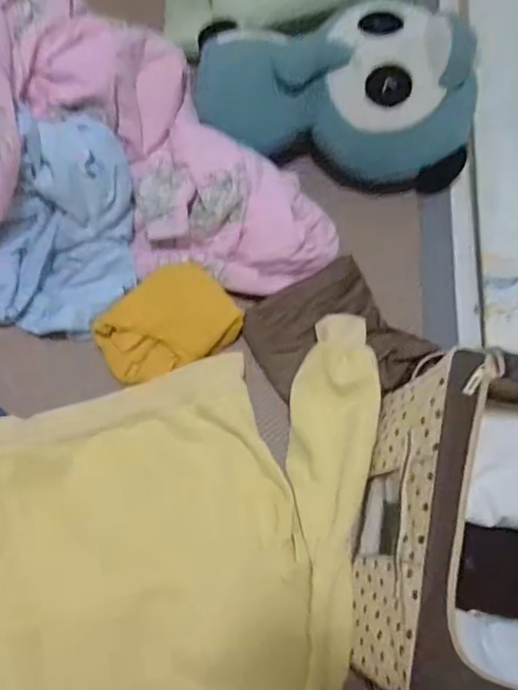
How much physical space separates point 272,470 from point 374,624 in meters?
0.247

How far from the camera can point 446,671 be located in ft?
1.723

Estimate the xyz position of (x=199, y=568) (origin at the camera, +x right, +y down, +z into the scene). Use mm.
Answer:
(-90, 338, 762)

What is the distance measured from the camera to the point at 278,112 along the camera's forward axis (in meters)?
1.001

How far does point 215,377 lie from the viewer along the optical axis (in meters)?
0.804

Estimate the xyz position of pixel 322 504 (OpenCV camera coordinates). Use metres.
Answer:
(0.092, 0.233, 0.751)

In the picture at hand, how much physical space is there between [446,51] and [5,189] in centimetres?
75.8

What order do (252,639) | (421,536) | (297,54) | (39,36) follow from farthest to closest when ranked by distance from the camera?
(297,54), (39,36), (252,639), (421,536)

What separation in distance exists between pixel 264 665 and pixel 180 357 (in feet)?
1.562

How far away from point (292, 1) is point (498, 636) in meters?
1.111

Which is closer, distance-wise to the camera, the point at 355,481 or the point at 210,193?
the point at 355,481

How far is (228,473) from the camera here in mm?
788

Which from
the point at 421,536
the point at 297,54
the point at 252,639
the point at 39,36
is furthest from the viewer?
the point at 297,54

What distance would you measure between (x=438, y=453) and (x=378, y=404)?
0.187m

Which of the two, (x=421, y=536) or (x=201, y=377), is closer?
(x=421, y=536)

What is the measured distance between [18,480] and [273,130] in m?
0.753

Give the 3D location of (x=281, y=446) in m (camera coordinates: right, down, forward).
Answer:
(0.035, 0.163, 0.824)

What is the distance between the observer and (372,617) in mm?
638

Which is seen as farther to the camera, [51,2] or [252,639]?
[51,2]

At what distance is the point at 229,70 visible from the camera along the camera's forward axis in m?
0.988

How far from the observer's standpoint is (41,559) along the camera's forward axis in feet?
2.316

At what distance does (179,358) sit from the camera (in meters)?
0.846

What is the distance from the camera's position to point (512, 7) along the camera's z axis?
4.841 ft
